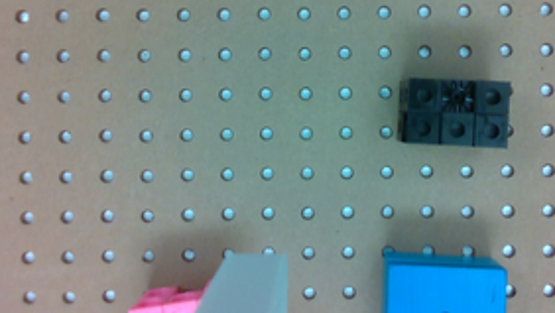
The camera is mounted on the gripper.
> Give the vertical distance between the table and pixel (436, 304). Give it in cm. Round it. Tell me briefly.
It's 3 centimeters up.
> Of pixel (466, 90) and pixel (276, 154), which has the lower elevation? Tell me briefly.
Pixel (276, 154) is lower.
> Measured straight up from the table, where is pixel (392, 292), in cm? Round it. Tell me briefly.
Its height is 3 centimeters.
